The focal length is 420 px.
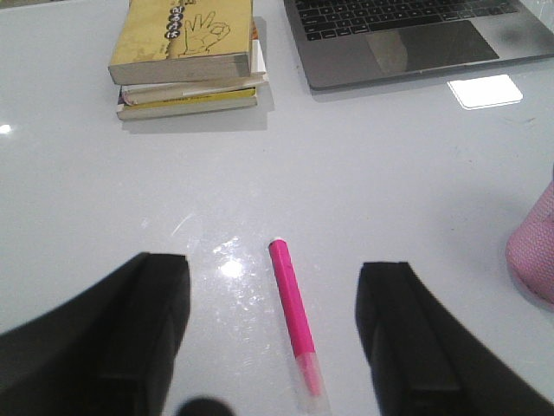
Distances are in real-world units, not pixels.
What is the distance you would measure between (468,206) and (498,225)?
28 millimetres

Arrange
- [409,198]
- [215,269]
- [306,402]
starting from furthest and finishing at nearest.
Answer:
[409,198] → [215,269] → [306,402]

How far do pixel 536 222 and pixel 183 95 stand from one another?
352mm

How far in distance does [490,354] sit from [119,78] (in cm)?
44.3

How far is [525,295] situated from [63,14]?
2.228ft

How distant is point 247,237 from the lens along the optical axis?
369mm

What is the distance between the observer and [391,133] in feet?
1.436

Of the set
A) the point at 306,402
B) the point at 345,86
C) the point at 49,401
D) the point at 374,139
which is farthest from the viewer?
the point at 345,86

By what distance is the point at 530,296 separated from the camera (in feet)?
1.053

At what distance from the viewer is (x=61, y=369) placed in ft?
0.220

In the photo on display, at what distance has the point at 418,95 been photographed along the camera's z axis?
471 millimetres

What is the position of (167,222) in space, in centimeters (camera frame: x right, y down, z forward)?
(-9.9, 3.0, 38.3)

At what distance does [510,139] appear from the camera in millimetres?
422

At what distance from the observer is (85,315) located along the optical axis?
0.080 m

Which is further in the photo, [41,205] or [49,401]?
[41,205]

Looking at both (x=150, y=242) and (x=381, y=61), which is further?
(x=381, y=61)

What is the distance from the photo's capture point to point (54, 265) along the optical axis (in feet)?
1.188

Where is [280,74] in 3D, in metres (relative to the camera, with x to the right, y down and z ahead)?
(0.004, -0.136, 0.510)

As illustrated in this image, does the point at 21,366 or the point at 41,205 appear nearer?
the point at 21,366

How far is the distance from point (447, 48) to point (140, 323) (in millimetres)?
515

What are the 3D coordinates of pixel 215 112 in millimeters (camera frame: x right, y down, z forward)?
(-70, -85, 475)

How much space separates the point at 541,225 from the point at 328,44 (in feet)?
1.081

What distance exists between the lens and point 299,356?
0.969 ft
